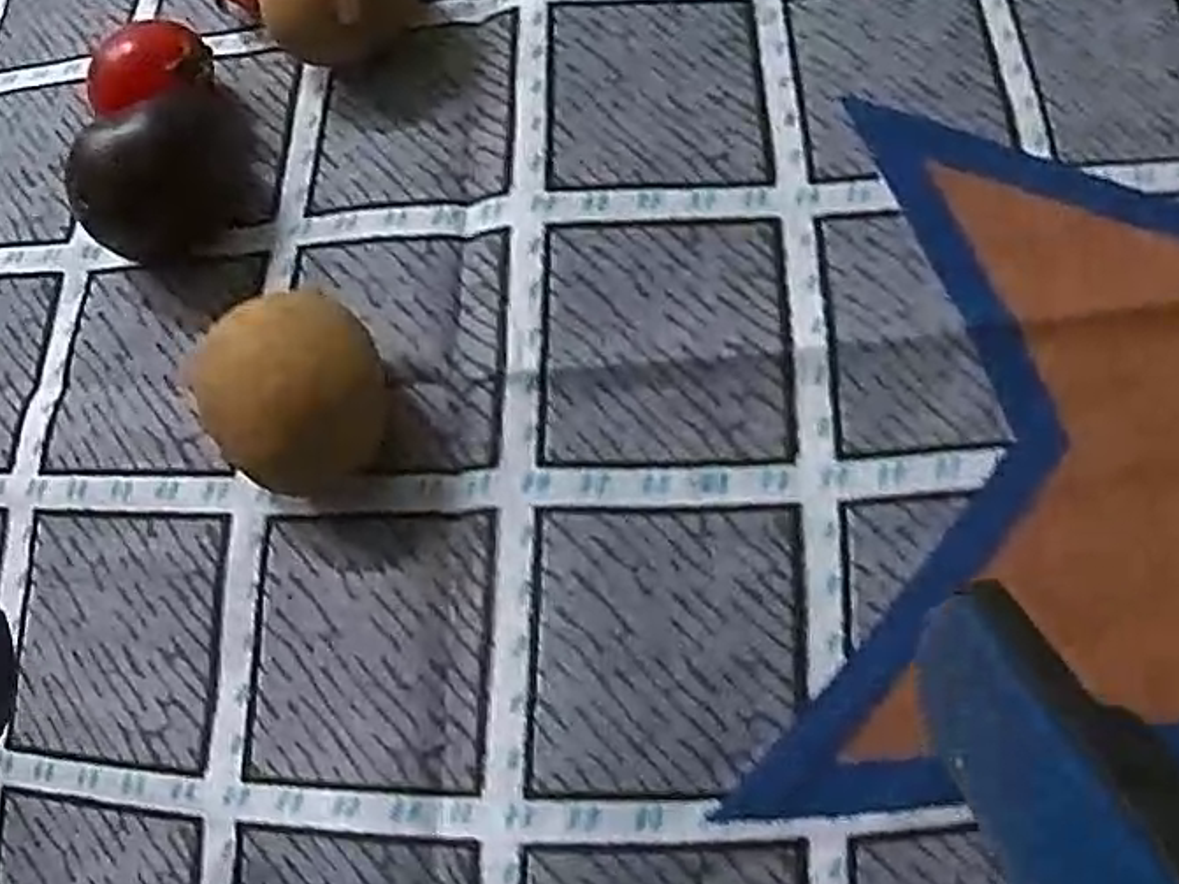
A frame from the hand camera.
The real width of the tan round fruit at pixel (289, 385) is roughly 2.5 centimetres.
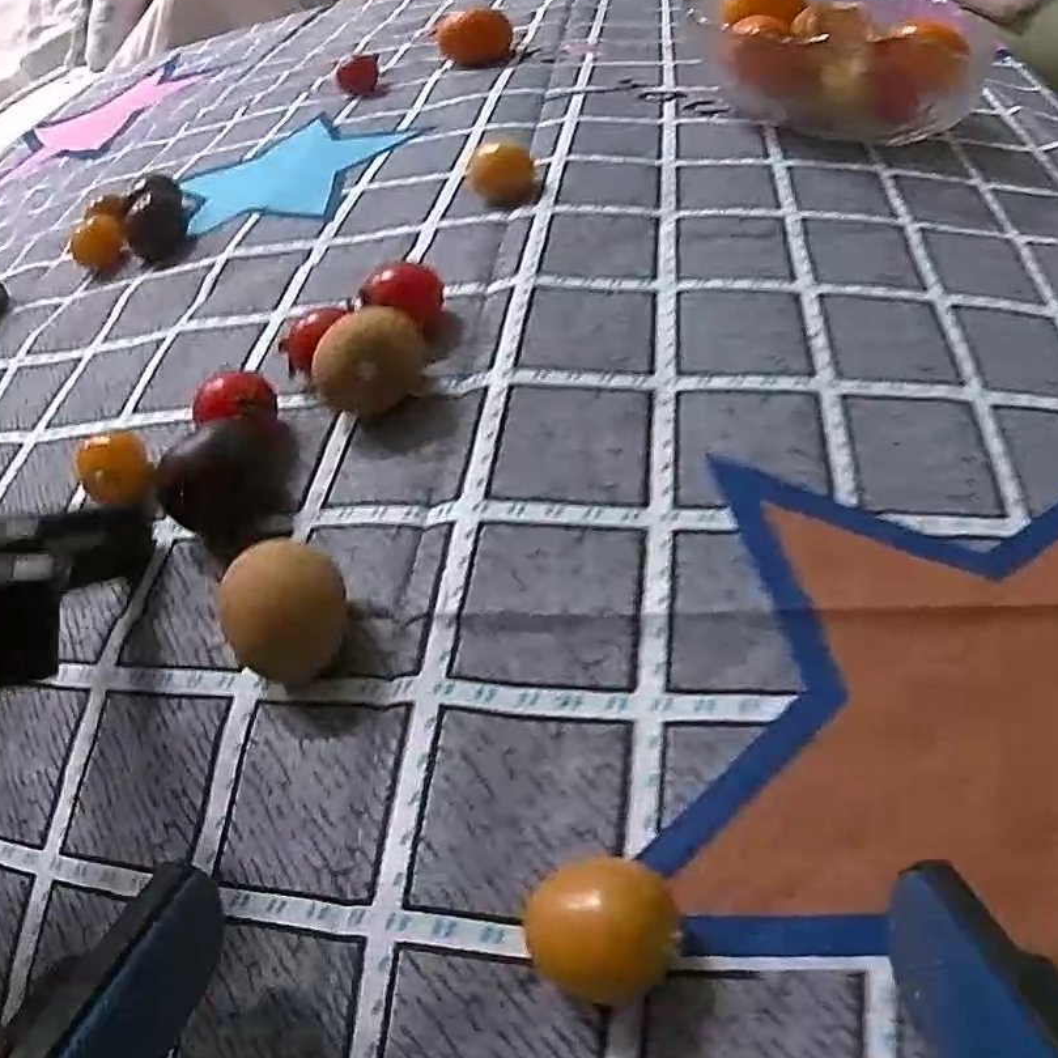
The real width of the yellow fruit at pixel (604, 922) is roughly 2.2 centimetres.
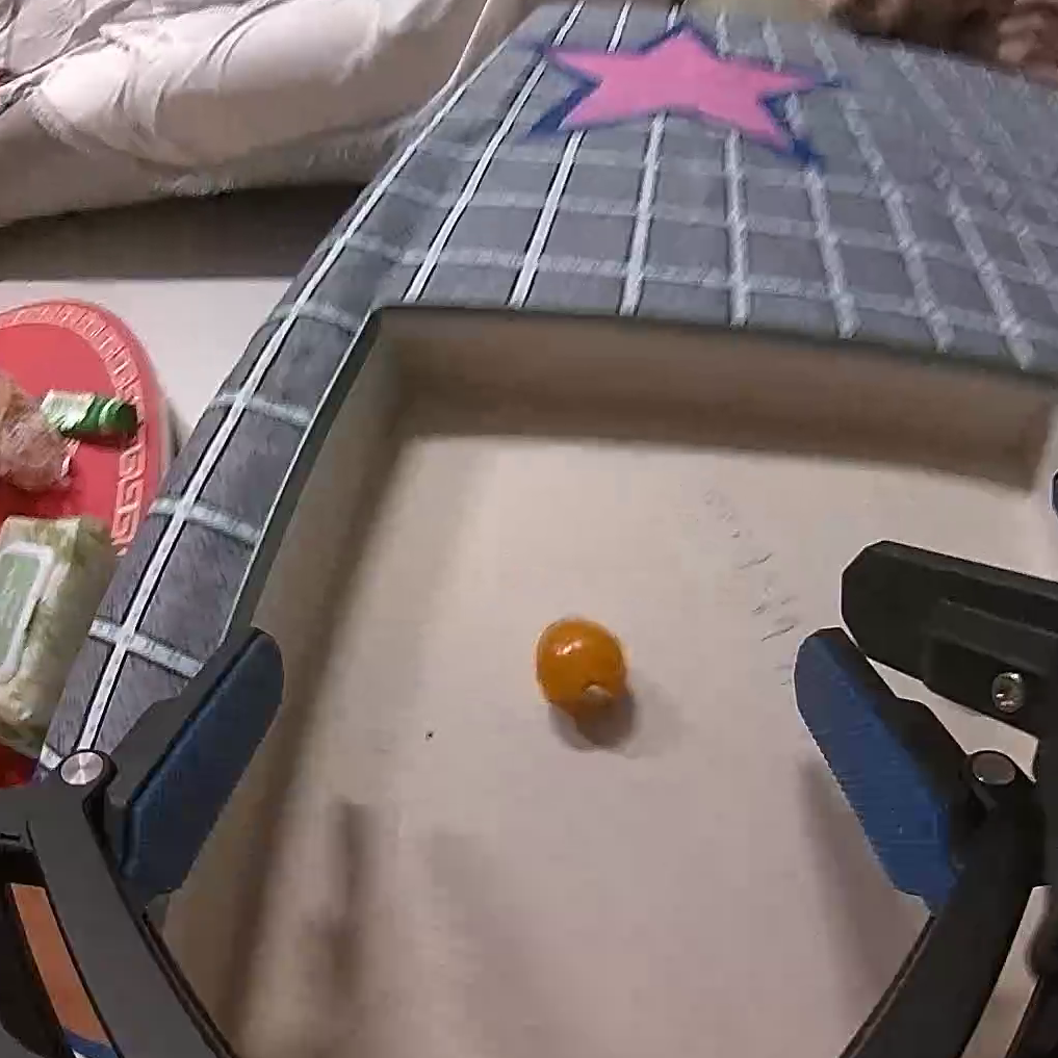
The real width of the orange tomato at pixel (581, 656) is roughly 1.8 centimetres.
